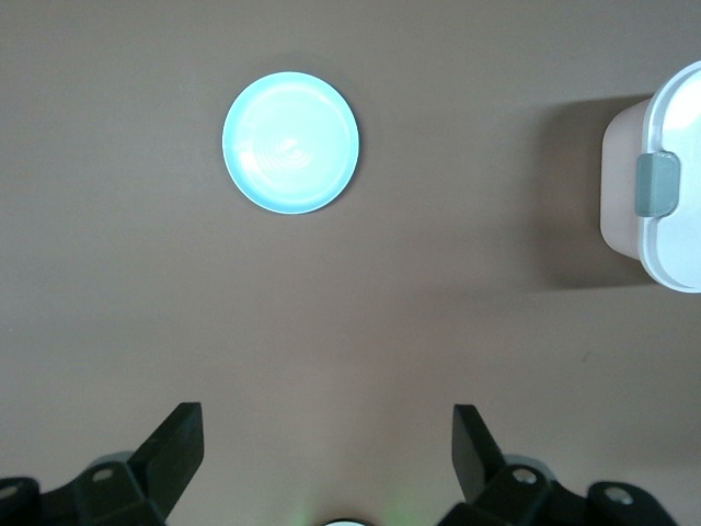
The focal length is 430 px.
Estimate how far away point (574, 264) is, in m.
0.604
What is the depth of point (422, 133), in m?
0.579
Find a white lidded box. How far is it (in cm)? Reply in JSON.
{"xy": [670, 186], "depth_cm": 42.7}
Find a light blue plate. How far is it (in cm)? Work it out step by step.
Location: (290, 143)
Endpoints: (290, 71), (290, 214)
Size in the image = 214 - 71 = 143 px
Real size: about 18.7 cm
Depth = focal length * real size / size in the image = 430 * 18.7 / 143 = 56.2 cm
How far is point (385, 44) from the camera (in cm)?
55.9
